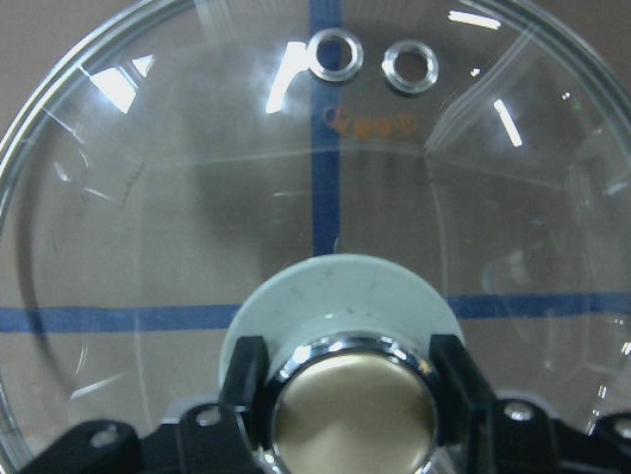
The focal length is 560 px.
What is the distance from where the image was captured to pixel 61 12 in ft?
0.602

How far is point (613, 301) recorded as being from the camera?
0.216 meters

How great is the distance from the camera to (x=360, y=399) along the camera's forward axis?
0.129 m

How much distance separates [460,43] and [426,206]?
5.8 cm

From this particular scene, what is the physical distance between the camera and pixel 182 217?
20.4 centimetres

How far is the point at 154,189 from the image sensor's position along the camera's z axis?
0.199 metres

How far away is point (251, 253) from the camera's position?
210 mm

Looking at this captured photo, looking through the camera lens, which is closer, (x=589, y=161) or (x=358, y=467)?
(x=358, y=467)

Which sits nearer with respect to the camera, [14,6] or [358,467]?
[358,467]

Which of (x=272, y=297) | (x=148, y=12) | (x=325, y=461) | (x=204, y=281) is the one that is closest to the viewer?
(x=325, y=461)

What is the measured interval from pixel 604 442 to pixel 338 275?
0.235 ft

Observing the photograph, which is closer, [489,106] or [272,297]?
[272,297]

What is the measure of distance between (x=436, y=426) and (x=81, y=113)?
0.497ft

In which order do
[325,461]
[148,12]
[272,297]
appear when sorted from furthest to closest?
[148,12] > [272,297] > [325,461]

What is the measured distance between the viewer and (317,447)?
0.130 metres

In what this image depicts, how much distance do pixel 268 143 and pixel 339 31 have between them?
0.045 metres

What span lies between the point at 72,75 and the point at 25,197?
0.153ft

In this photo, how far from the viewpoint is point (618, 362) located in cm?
22.3

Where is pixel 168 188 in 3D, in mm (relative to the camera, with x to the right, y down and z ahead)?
(-53, -17, 199)

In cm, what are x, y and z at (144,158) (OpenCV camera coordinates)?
(-6.0, -2.7, 19.5)

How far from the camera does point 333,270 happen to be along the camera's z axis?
14.9cm

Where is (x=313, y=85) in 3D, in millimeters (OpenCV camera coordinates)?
(-1, -52, 191)

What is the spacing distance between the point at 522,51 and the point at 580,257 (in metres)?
0.081
